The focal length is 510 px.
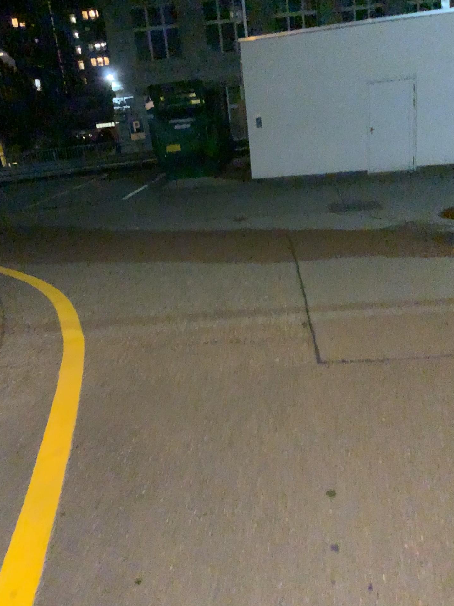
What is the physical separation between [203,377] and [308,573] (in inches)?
58.8

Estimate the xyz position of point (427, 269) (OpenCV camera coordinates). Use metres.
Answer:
(1.84, -0.30, 4.65)

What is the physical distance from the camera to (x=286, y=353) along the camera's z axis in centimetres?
324

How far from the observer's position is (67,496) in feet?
7.16

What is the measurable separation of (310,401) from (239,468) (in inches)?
24.5

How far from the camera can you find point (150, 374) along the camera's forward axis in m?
3.17

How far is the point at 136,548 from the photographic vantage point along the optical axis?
6.10 feet

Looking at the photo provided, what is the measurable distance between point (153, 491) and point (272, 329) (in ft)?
5.71

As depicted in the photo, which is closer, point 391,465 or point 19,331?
point 391,465

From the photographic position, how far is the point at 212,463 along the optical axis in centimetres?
227

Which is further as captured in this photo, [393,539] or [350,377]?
[350,377]

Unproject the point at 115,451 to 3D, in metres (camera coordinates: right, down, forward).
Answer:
(-0.54, 0.71, 2.44)

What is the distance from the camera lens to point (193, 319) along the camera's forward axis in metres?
4.02

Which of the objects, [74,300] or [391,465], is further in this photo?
[74,300]

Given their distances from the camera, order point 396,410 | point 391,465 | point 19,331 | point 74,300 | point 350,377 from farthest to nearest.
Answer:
1. point 74,300
2. point 19,331
3. point 350,377
4. point 396,410
5. point 391,465

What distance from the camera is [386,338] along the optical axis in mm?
3282

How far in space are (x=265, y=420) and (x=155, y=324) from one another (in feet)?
5.61

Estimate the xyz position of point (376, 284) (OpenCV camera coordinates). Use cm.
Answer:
(130, -16, 441)

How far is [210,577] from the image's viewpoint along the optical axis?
1.71 metres

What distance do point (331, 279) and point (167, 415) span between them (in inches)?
99.0

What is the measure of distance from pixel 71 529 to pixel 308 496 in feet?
3.06

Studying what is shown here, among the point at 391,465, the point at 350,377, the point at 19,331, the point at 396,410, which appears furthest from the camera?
the point at 19,331

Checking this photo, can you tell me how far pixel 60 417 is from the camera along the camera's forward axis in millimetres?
2805
